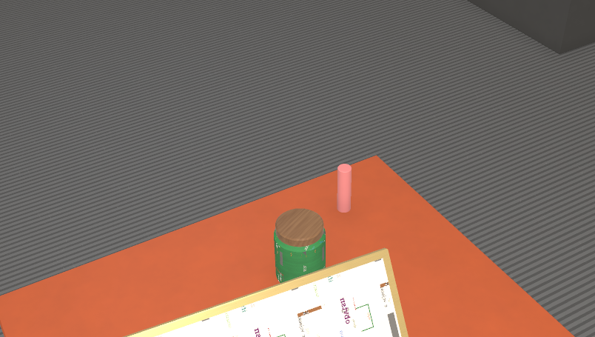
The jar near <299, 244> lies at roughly 104.8 cm from the camera.
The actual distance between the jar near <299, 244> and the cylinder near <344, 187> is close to 18.7 cm.
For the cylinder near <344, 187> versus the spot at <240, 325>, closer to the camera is the spot at <240, 325>.
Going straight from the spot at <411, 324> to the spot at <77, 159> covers 158.2 cm.
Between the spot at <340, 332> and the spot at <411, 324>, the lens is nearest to the spot at <340, 332>.
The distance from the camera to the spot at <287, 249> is 105.7 cm.
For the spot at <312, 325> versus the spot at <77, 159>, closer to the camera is the spot at <312, 325>.
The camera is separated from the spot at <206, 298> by 110.0 cm.
